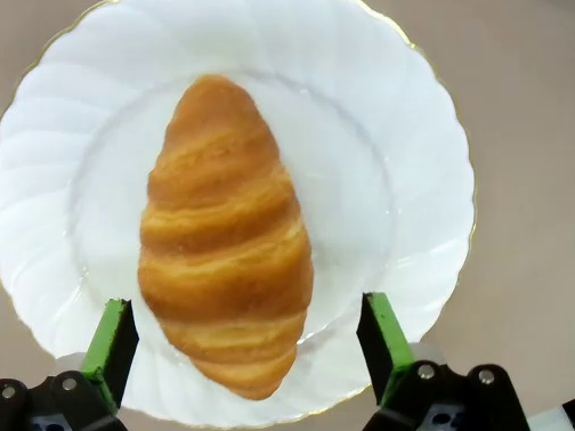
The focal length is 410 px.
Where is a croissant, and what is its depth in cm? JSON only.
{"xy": [224, 235], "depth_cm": 13.8}
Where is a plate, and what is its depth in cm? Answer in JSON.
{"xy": [398, 118], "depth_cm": 15.5}
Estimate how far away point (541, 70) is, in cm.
15.9
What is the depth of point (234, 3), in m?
0.140
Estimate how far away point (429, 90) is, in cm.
14.9
